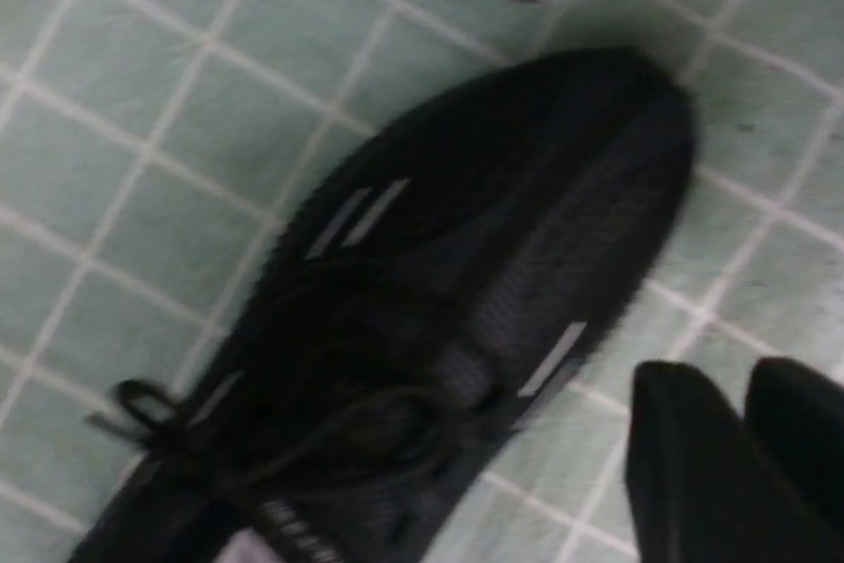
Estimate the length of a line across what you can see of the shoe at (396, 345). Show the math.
True span: about 8.8 cm
Edge pixels: (284, 233), (499, 449)
Span in the image = sqrt((499 - 284)^2 + (449 - 233)^2) = 305 px
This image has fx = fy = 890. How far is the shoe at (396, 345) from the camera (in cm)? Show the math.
Distance from the camera = focal length * true span / span in the image = 890 * 8.8 / 305 = 25.7 cm
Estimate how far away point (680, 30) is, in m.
0.274
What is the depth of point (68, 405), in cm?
28.5
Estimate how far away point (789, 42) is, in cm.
27.3
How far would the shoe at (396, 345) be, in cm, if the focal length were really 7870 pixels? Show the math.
Distance from the camera = focal length * true span / span in the image = 7870 * 8.8 / 305 = 227.1 cm
